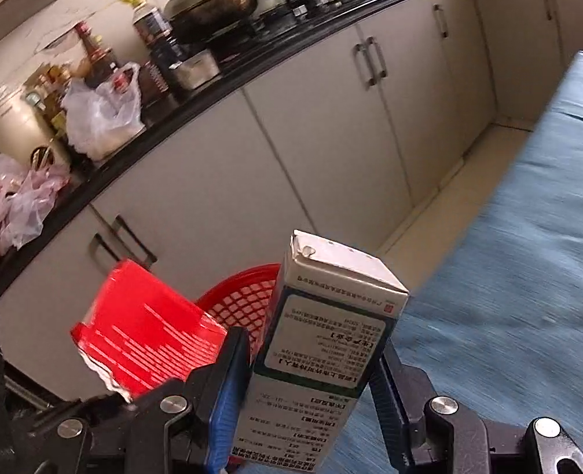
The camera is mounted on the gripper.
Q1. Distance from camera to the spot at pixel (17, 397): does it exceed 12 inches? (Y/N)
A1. Y

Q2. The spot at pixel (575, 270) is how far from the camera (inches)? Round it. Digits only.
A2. 6

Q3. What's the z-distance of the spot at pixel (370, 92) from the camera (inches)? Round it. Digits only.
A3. 36

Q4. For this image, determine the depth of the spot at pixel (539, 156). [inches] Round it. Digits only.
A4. 9

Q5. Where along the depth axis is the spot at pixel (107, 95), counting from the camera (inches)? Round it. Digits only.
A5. 24

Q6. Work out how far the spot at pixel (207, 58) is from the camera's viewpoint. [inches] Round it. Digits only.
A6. 27

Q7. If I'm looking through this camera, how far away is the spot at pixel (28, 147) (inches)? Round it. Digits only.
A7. 26

